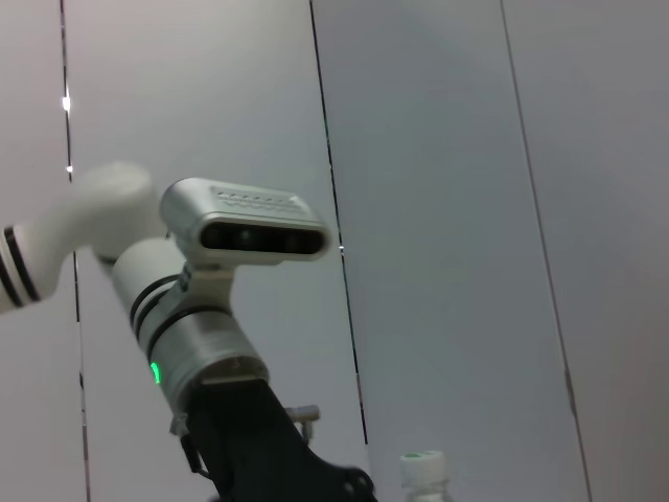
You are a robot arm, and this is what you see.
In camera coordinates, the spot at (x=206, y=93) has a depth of 1.013 meters.
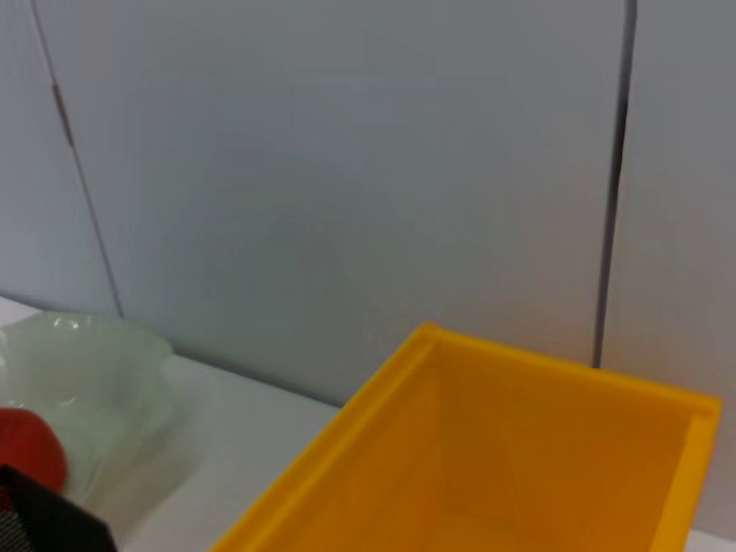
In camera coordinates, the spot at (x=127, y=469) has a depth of 0.447 meters.
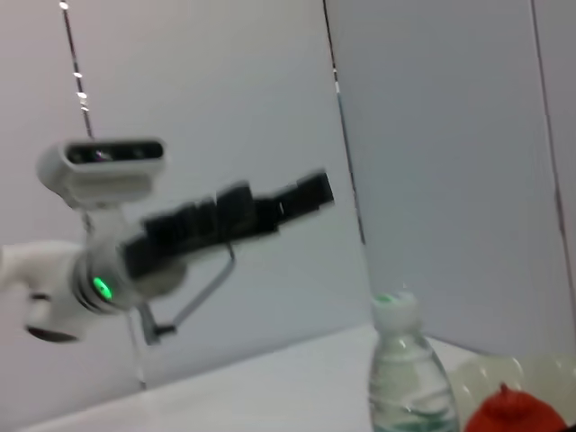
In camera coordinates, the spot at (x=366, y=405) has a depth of 0.639 meters.
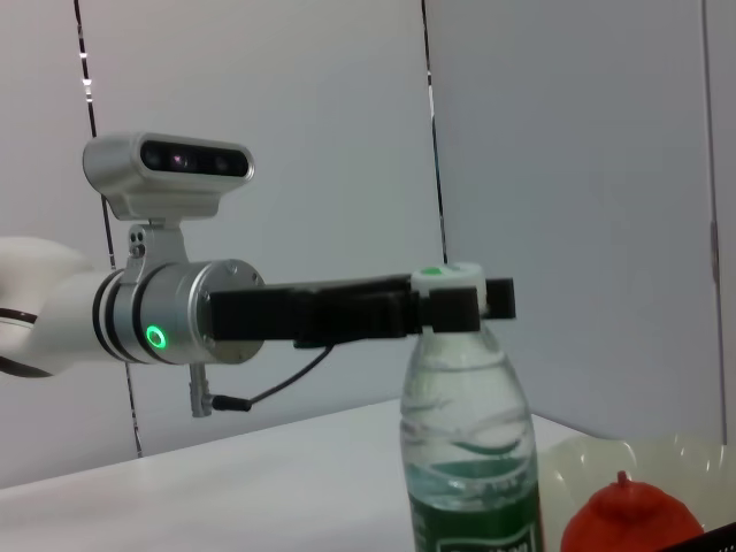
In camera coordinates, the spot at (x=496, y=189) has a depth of 0.808 meters.
